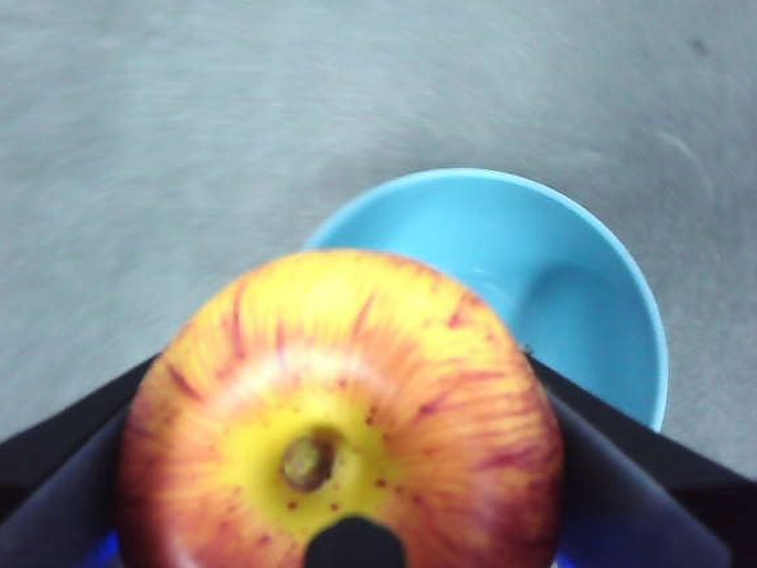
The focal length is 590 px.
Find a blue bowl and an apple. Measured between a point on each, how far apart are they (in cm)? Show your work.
Blue bowl: at (568, 289), depth: about 20.4 cm
Apple: at (345, 383), depth: about 8.4 cm
Gap across the image: about 7.6 cm
Depth gap = 20.4 - 8.4 = 12.0 cm
Straight-line distance = sqrt(gap across the image^2 + depth gap^2) = sqrt(7.6^2 + 12.0^2) = 14.2 cm
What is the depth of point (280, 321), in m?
0.09
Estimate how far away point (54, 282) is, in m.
0.27
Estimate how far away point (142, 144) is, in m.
0.28
